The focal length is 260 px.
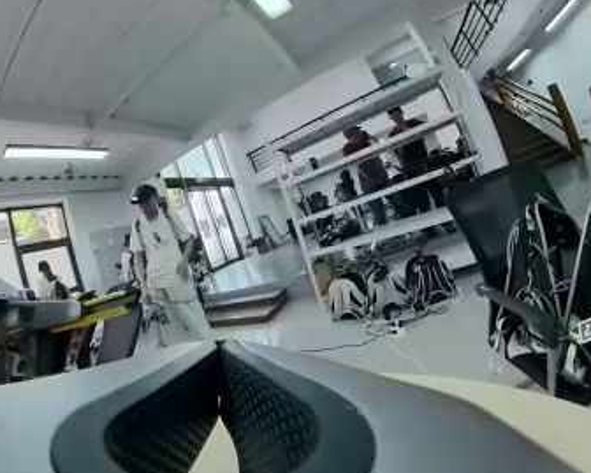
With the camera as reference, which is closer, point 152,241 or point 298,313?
point 152,241

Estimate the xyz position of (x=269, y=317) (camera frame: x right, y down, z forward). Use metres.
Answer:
(-0.282, 0.981, 3.183)

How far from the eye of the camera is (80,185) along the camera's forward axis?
11.406 ft

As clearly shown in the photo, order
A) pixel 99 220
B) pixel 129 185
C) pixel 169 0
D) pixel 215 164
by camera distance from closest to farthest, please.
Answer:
pixel 169 0, pixel 99 220, pixel 129 185, pixel 215 164

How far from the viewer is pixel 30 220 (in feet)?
9.291

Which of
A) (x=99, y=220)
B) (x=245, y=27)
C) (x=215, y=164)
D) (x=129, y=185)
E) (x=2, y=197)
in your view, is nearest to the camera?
(x=245, y=27)

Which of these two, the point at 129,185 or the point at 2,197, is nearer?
the point at 2,197

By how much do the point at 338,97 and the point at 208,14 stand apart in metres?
6.425

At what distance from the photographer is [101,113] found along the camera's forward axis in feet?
7.384

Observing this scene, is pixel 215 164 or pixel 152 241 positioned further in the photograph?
pixel 215 164

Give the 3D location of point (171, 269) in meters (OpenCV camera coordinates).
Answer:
(-0.973, 0.284, 1.953)

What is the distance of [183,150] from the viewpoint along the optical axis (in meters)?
3.733

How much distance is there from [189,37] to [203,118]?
1727 millimetres

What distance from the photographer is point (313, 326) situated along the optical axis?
2.658 m

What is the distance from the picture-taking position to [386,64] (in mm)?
8011

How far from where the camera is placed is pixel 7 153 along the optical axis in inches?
57.21

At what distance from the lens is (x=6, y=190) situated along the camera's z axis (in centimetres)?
230.3

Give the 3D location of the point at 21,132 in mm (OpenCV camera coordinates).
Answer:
(-2868, -1117, 1738)

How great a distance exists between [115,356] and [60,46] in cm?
225.2

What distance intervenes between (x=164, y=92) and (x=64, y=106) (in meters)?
1.131

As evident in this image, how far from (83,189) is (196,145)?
86.73 inches

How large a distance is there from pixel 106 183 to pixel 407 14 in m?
5.226

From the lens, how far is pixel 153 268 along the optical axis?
1915mm
